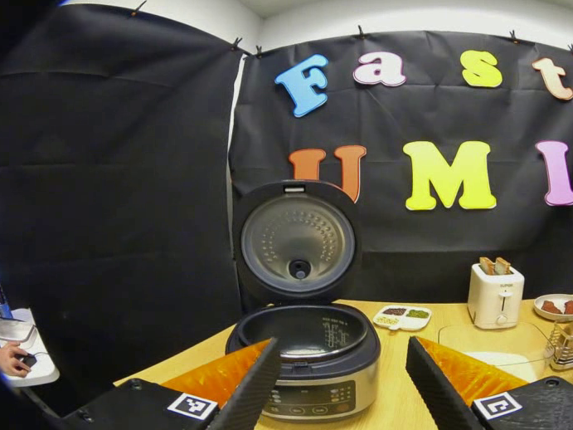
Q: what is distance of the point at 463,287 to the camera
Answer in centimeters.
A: 75.3 centimeters.
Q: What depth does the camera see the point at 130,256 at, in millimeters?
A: 866 millimeters.
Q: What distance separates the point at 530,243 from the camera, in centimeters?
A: 63.7 centimeters.
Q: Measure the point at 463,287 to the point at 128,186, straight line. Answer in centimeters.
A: 129.3 centimeters.
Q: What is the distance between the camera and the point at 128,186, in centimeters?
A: 86.2 centimeters.
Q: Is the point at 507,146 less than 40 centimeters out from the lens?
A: No.
